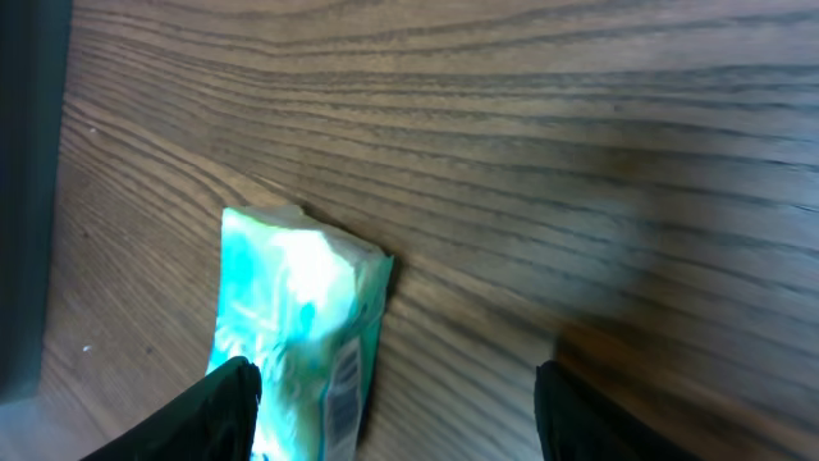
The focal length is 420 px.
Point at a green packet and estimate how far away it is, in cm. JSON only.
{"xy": [305, 274], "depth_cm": 10.4}
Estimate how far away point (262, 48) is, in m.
0.157
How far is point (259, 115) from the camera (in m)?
0.159
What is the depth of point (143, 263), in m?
0.208
